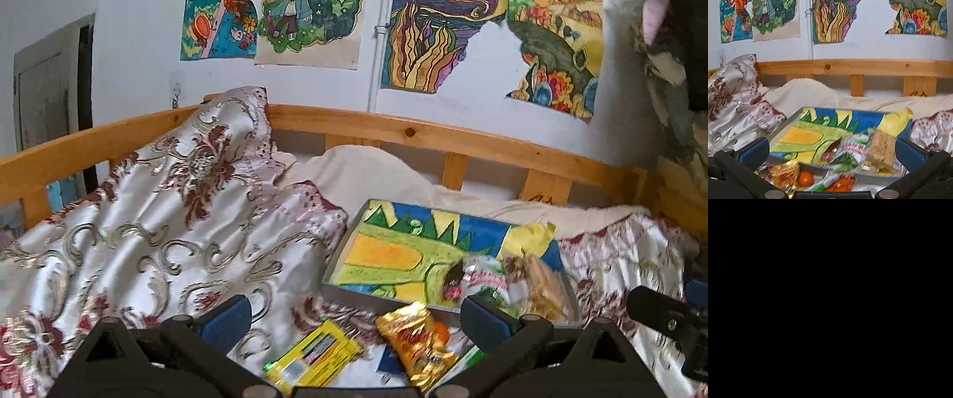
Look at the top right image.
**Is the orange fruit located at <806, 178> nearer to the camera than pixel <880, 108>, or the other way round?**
The orange fruit located at <806, 178>.

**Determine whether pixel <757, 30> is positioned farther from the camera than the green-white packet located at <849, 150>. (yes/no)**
Yes.

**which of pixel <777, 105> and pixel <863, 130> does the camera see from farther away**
Pixel <777, 105>.

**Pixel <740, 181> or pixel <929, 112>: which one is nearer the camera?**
Pixel <740, 181>.

